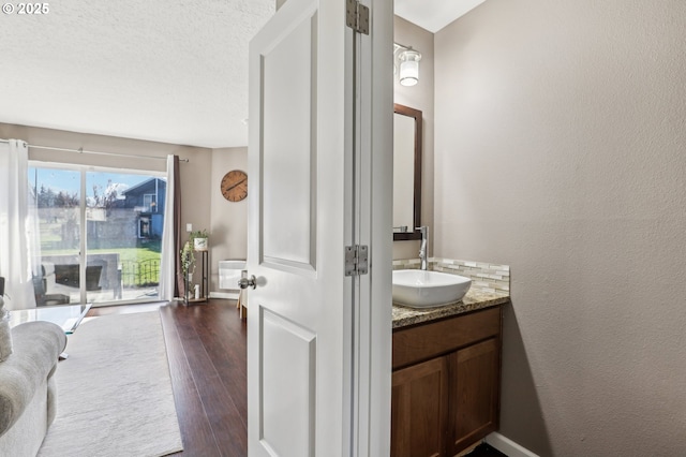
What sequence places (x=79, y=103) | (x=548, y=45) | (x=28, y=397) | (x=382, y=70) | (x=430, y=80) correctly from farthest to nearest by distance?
(x=79, y=103) → (x=430, y=80) → (x=548, y=45) → (x=28, y=397) → (x=382, y=70)

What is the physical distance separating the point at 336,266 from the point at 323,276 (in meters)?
0.07

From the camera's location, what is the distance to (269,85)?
1345 millimetres

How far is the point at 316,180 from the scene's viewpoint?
1050 millimetres

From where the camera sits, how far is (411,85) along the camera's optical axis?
75.9 inches

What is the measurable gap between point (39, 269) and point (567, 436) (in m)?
5.75

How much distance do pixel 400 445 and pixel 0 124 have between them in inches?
221

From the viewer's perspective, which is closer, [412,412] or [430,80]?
[412,412]

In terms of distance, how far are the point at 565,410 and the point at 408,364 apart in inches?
31.5

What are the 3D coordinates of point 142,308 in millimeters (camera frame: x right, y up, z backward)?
(-2833, -1126, -4773)

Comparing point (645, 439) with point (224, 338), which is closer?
point (645, 439)

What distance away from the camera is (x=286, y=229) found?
1.22 meters

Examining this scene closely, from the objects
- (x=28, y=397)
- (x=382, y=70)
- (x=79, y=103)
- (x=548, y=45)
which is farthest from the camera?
(x=79, y=103)

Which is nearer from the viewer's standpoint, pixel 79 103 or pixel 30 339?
pixel 30 339

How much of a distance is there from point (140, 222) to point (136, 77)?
288 cm

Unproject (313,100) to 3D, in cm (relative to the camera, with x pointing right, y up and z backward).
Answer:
(-9, 40, -107)

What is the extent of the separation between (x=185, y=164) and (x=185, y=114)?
1.75 metres

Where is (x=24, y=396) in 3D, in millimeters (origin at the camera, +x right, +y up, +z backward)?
(-1138, -598, -1208)

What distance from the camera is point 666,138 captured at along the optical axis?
1.21 metres

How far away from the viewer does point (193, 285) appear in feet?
17.6

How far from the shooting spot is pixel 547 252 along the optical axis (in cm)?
156

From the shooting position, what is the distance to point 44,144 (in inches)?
173

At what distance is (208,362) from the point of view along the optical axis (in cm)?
291
